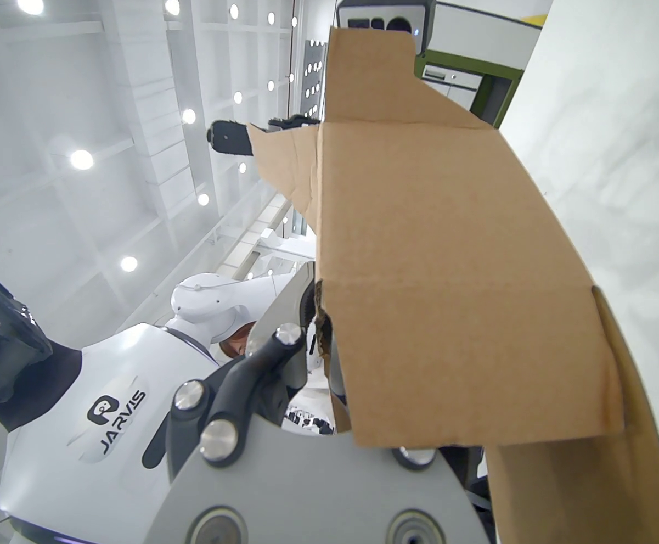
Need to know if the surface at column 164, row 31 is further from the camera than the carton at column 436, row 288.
yes
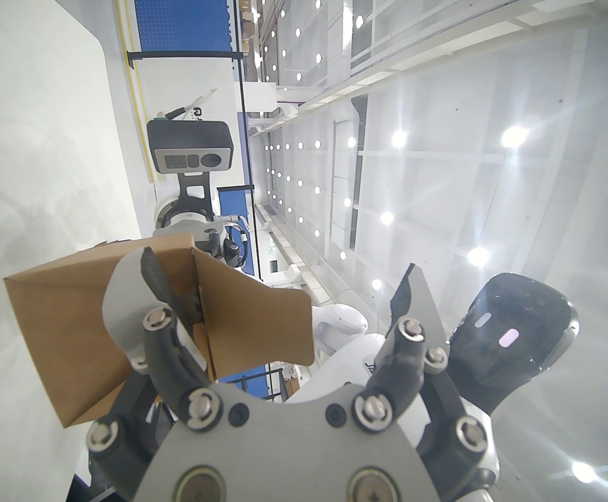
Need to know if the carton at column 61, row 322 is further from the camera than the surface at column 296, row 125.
no
